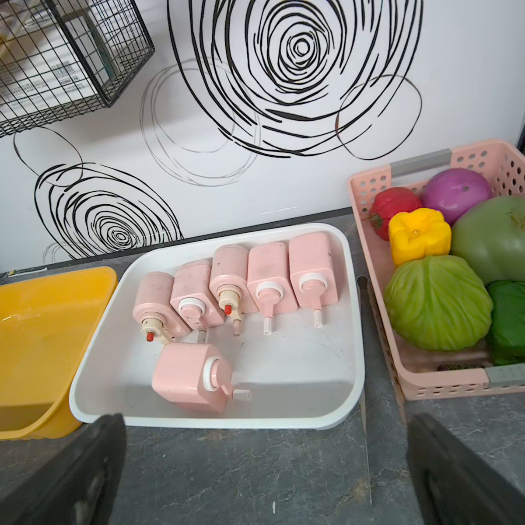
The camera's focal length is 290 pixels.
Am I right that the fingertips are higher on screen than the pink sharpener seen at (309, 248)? No.
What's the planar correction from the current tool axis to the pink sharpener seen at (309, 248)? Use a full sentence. To line the gripper up with the pink sharpener seen at (309, 248) in its own frame, it should move 5 centimetres to the right and 7 centimetres down.
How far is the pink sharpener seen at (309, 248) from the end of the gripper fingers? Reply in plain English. Straight-line range from the fingertips to the pink sharpener seen at (309, 248): 29 centimetres.
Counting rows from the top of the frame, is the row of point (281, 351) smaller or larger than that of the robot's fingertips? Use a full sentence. The row number is smaller for point (281, 351).
